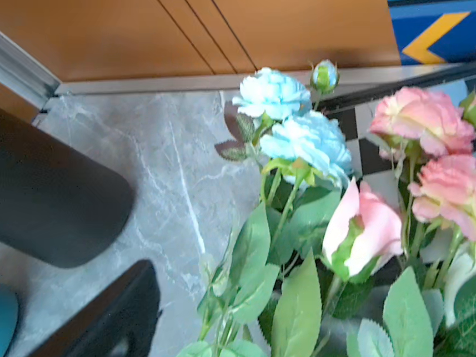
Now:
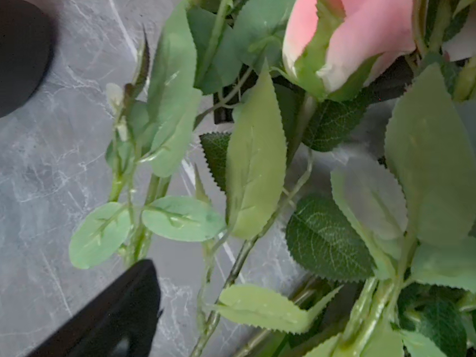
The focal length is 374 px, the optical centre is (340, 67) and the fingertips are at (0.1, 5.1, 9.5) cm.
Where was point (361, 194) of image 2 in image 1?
[366, 347]
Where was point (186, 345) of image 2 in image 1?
out of view
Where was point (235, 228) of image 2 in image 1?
out of view
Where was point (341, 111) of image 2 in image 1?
[354, 290]
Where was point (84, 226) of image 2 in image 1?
out of view
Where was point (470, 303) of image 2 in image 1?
out of view
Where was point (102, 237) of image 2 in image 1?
out of view
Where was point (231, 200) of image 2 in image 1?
[275, 350]
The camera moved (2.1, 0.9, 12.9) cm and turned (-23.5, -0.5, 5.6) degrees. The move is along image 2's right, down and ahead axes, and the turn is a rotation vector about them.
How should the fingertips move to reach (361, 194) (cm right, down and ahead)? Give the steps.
Match in image 1: (366, 347)
Lens distortion: small, but non-square pixels can throw off triangulation
Depth ≈ 13.2 cm
Right of the camera ≈ 0.7 cm
Down from the camera ≈ 4.2 cm
Offset = (right, down, depth) - fingertips = (0.7, 4.2, 13.2) - (0.1, 5.1, 9.5) = (0.6, -0.9, 3.7) cm
Would closing now pinch that exact spot? no
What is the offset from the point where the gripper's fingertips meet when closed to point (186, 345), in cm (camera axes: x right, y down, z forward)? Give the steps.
Match in image 1: out of view, so can't triangulate
Depth ≈ 21.3 cm
Right of the camera ≈ -8.7 cm
Down from the camera ≈ 14.8 cm
Offset = (right, down, depth) - fingertips = (-8.7, 14.8, 21.3) - (0.1, 5.1, 9.5) = (-8.8, 9.7, 11.8) cm
Would closing now pinch that exact spot? no
